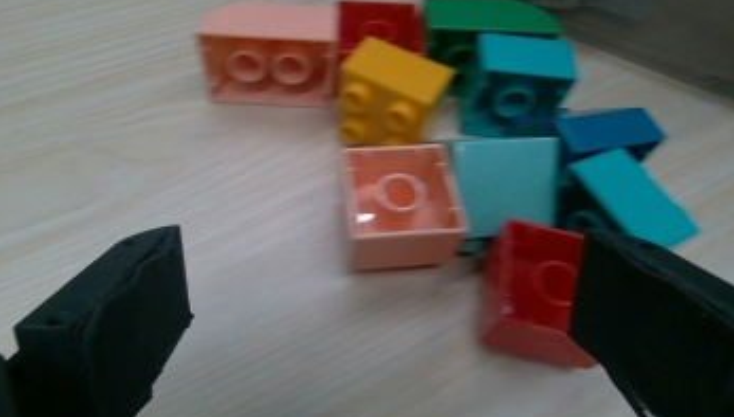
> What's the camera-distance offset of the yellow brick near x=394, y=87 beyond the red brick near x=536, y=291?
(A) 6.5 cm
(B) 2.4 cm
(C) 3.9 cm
(B)
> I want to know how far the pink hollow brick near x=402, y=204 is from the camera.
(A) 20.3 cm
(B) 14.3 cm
(B)
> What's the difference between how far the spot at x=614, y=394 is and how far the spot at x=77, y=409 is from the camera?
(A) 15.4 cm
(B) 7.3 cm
(B)
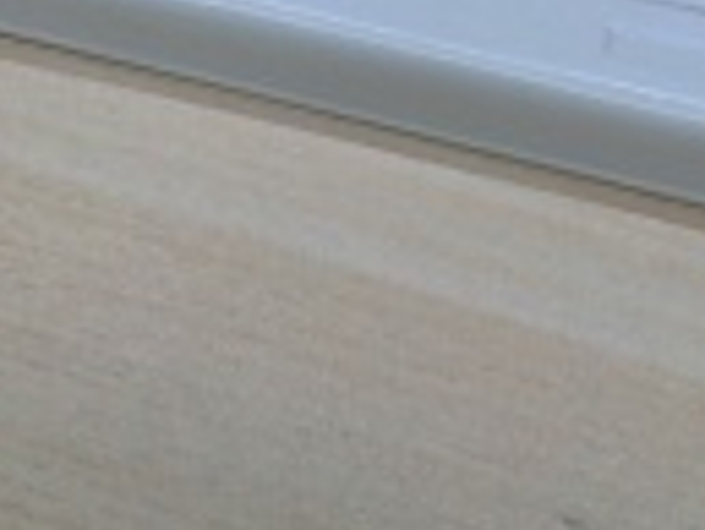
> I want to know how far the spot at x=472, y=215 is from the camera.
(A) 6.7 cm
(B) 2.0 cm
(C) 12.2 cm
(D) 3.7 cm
(C)
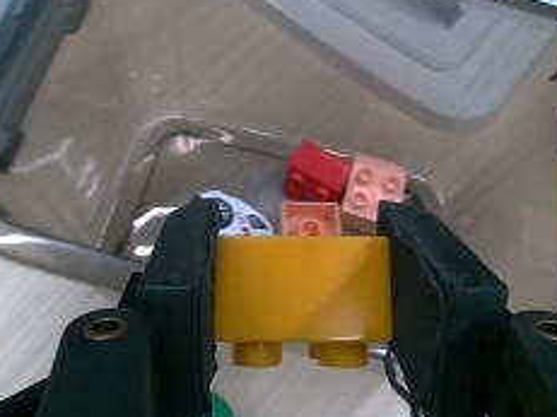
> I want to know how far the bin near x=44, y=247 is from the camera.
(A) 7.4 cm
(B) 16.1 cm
(B)
